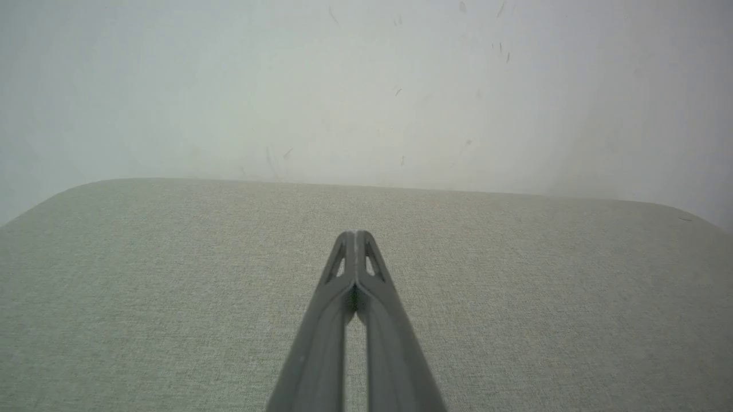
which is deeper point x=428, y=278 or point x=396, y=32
point x=396, y=32
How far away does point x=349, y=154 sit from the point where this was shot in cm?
about 56.3 cm
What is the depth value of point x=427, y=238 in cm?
about 31.1 cm
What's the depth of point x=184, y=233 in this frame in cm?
about 29.7 cm
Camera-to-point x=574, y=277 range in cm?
about 27.2 cm
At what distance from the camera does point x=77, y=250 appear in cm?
about 26.6 cm
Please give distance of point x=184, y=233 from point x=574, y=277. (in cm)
about 39.9 cm
